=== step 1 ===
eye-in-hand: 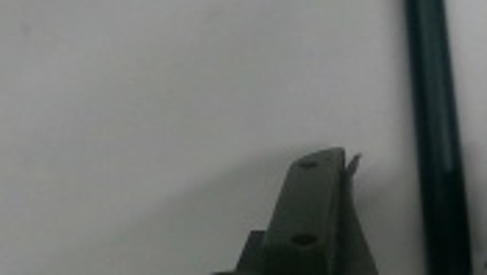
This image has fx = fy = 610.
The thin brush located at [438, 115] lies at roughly 10.2 cm from the camera.
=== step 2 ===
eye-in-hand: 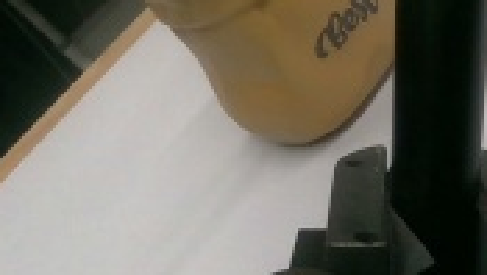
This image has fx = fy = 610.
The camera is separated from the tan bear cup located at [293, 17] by 19.7 cm.
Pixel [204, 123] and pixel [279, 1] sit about 10.9 cm from each other.
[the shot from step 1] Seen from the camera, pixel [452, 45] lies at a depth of 10.3 cm.
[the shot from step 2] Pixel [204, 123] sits 29.3 cm from the camera.
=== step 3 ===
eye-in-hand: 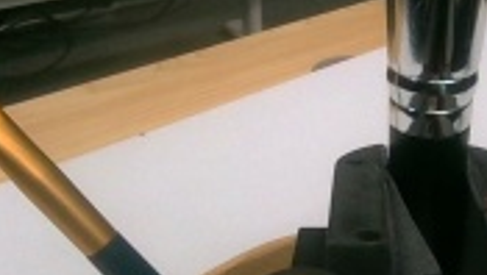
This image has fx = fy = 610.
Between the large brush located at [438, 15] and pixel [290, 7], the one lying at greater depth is pixel [290, 7].
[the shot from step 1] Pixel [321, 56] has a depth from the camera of 10.7 cm.
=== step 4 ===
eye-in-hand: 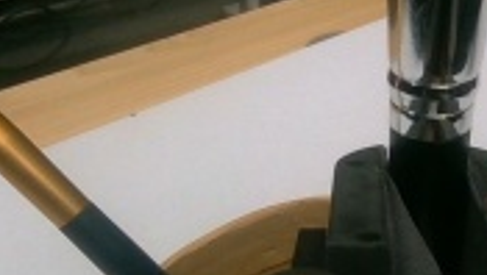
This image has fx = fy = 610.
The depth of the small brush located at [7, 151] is 11.3 cm.
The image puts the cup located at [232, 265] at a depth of 14.3 cm.
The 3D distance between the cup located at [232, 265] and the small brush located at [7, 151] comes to 5.5 cm.
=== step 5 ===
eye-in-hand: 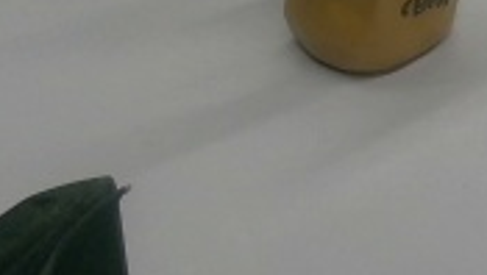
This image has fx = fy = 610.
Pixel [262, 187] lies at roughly 22.7 cm from the camera.
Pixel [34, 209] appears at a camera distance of 8.4 cm.
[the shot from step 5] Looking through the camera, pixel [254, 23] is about 32.0 cm away.
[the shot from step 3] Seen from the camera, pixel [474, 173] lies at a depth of 9.1 cm.
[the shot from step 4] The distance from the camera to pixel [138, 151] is 29.5 cm.
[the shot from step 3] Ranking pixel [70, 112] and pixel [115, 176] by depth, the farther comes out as pixel [70, 112].
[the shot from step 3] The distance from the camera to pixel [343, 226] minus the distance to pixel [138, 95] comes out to -30.9 cm.
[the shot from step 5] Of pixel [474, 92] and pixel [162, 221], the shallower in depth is pixel [162, 221].
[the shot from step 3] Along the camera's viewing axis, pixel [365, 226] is 7.9 cm out.
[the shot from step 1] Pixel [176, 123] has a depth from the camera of 11.1 cm.
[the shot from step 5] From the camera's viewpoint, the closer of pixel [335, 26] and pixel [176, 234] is pixel [176, 234].
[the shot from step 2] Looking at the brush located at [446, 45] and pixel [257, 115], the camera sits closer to the brush located at [446, 45].
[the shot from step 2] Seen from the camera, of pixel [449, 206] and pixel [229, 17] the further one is pixel [229, 17].
